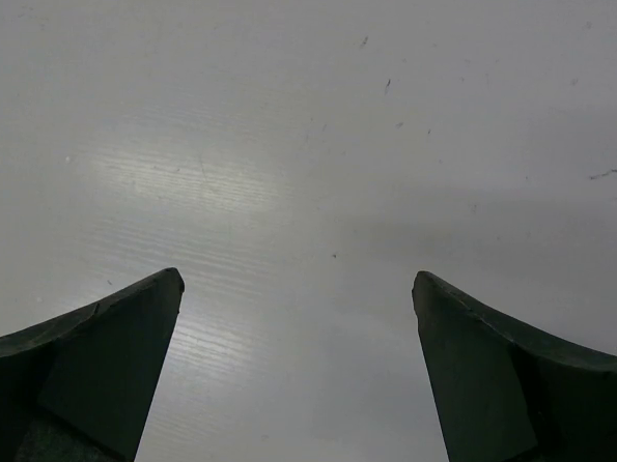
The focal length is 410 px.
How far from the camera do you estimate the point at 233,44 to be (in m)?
0.295

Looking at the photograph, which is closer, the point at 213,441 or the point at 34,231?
the point at 213,441

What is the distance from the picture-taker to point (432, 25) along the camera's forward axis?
27.6 centimetres

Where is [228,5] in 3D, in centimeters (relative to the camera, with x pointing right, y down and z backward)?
(-5.9, -16.6, -29.8)

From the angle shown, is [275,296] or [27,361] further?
[275,296]

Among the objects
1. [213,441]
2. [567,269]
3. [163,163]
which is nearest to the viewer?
[567,269]

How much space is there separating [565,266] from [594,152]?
75mm

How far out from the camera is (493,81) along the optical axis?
0.268 metres

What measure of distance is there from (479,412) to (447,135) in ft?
0.701

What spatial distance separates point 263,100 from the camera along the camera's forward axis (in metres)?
0.288

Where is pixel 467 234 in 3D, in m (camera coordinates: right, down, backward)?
(0.102, 0.002, -0.262)

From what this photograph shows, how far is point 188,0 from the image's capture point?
0.993ft

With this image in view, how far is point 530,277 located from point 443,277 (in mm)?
54

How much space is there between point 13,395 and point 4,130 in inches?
12.92

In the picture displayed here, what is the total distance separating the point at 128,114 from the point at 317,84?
14.3 centimetres

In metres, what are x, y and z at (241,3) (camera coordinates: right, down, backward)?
(-0.050, -0.167, -0.297)

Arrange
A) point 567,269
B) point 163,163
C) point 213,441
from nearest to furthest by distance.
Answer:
1. point 567,269
2. point 213,441
3. point 163,163

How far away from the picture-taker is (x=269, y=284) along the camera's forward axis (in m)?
0.277

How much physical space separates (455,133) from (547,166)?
0.201 feet

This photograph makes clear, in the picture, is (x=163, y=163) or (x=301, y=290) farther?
(x=163, y=163)

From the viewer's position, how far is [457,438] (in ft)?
0.343

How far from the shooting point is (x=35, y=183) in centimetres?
30.8

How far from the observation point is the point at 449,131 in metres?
0.269
